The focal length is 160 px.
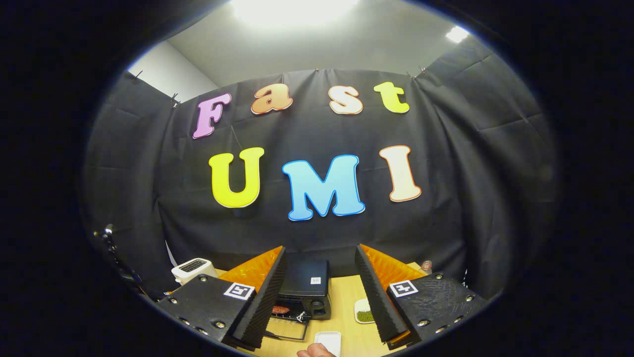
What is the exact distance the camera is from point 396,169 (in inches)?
26.09

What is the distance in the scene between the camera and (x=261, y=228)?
665 millimetres

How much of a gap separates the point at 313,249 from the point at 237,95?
3.388 ft

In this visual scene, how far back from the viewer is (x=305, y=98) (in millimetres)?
731

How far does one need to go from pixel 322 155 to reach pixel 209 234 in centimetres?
74.9

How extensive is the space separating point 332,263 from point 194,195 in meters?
0.812

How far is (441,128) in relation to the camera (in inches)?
23.93

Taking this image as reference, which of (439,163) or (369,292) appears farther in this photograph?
(439,163)

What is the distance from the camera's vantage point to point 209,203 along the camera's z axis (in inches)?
26.59

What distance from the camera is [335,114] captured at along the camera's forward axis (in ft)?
2.339

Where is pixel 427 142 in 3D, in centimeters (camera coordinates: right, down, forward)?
(57.4, -23.7, 65.8)

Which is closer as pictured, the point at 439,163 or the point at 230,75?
the point at 439,163

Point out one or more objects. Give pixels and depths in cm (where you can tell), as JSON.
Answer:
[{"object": "oven", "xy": [304, 282], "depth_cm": 37.4}, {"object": "small white dish", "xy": [329, 342]}]

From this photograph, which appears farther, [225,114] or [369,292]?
[225,114]

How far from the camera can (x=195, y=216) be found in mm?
662

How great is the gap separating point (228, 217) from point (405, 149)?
3.095ft

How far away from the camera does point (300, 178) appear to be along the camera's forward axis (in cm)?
68.7

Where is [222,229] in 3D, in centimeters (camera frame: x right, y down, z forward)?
(-47.8, 27.1, 66.3)
